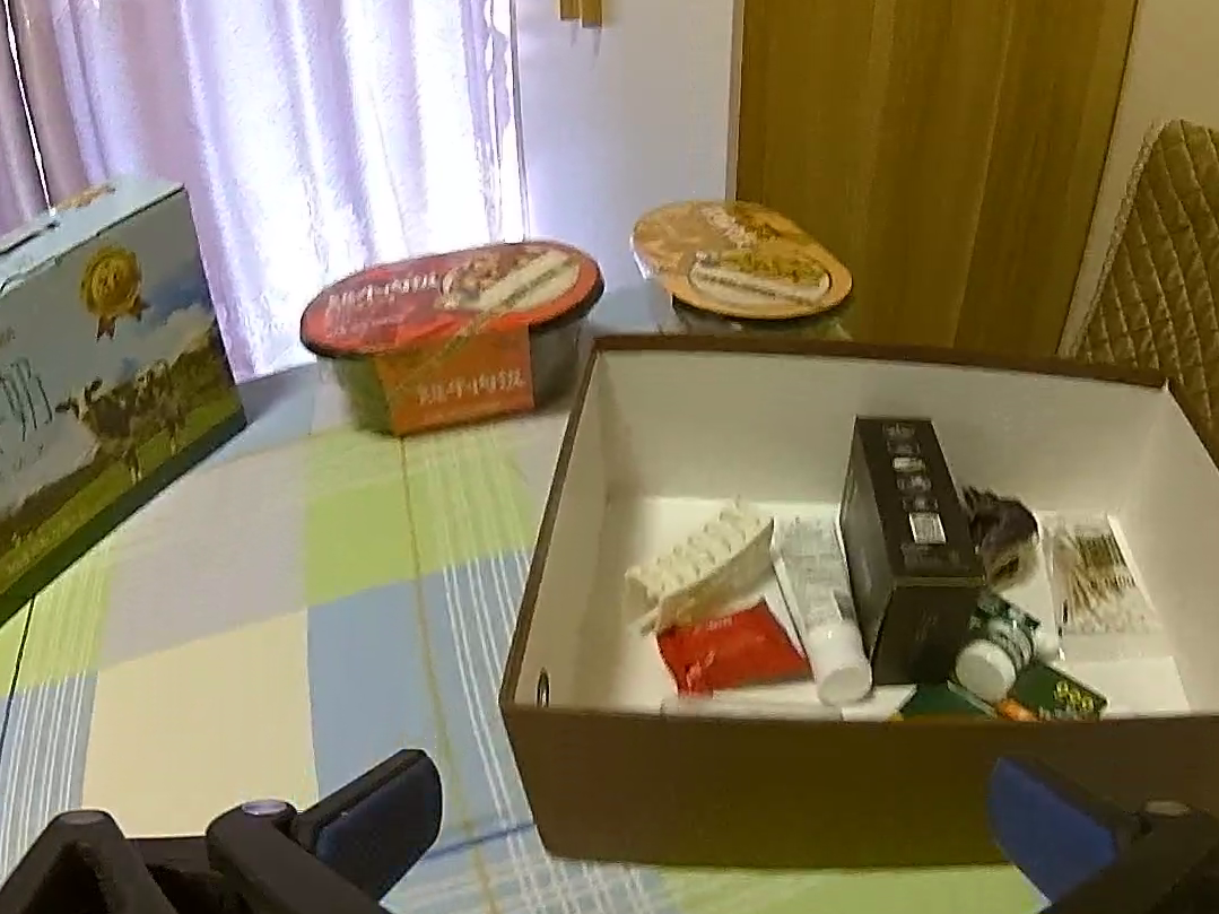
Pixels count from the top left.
<question>From where this photo was taken, how far away is the box located at <678, 428>?</question>
<answer>47.5 cm</answer>
<question>Longest visible extent of the red packet located at <741, 647>?</question>
<answer>6.0 cm</answer>
<question>How wide is the red packet located at <741, 647> where the fingers would close on it?</question>
<answer>3.4 cm</answer>
